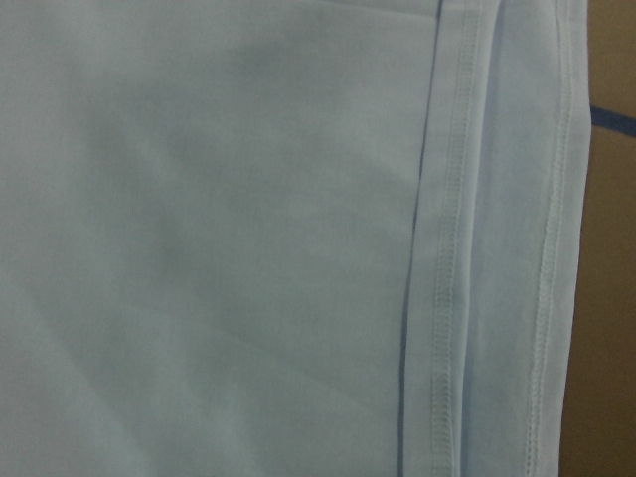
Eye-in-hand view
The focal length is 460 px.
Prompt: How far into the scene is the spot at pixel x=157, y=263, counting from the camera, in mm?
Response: 208 millimetres

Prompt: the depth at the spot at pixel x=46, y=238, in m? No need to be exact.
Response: 0.21 metres

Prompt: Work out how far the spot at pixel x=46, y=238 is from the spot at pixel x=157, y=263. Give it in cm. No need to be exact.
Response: 5 centimetres

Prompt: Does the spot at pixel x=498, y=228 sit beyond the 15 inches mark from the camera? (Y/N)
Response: N

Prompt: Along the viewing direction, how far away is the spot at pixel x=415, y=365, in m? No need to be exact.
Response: 0.20 metres

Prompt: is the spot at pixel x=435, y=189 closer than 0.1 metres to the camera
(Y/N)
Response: N

